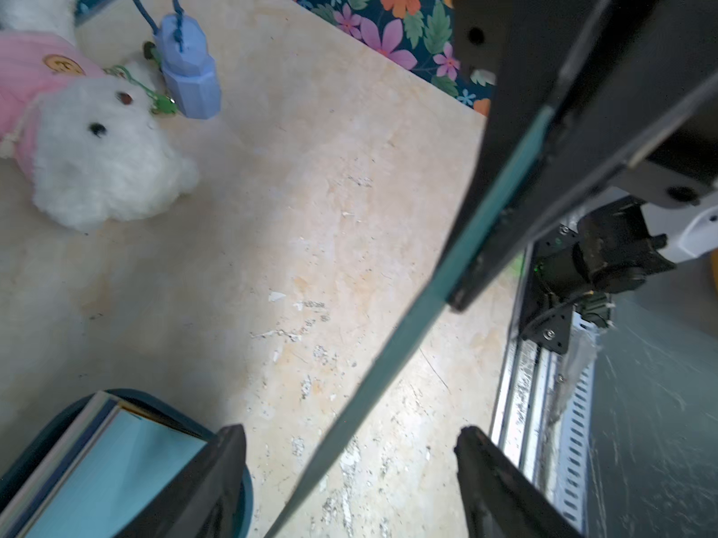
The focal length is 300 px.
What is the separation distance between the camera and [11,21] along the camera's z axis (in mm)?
298

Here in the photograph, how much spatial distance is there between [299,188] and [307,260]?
0.101 metres

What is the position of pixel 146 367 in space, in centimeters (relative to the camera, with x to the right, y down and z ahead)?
(-21.2, 9.2, 29.6)

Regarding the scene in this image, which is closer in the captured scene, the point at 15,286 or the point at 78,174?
the point at 78,174

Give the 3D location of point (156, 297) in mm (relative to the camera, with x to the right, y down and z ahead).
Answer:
(-218, 29, 321)

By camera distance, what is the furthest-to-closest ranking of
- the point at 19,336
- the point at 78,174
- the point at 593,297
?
the point at 593,297 > the point at 19,336 > the point at 78,174

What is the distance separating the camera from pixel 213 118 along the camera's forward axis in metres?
0.419

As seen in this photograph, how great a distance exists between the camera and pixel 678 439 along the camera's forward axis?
411mm

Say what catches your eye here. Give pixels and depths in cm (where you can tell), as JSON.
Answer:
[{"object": "plush rabbit", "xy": [91, 153], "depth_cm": 26.0}, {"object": "dark green envelope", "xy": [403, 335]}, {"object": "light-blue envelope", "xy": [125, 465], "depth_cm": 20.7}, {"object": "storage box", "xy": [246, 505]}]

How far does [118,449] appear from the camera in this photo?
0.205 meters

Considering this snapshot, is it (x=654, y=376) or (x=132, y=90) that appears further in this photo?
(x=654, y=376)

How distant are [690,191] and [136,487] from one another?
1.087 ft

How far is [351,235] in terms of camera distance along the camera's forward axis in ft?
1.328

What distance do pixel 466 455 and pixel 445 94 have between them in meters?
0.601

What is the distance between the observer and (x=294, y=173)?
1.373 ft

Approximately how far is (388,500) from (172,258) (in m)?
0.337

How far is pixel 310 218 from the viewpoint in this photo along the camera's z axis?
399mm

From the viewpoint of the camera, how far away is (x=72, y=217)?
0.255 m
